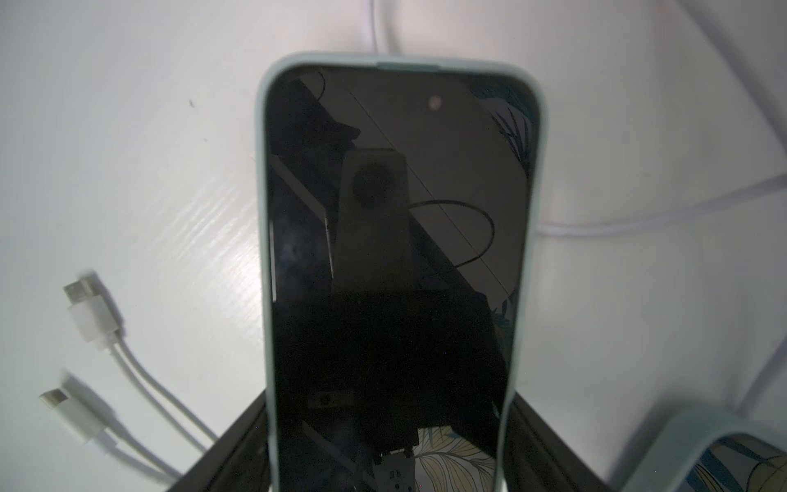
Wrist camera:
To point right at the phone near column 367, row 351, the image-frame shift for the gripper is up.
The horizontal offset in the image from the tool tip to the phone near column 367, row 351 is 7 mm left.
The distance between the lens and the phone near column 367, row 351 is 81 mm.
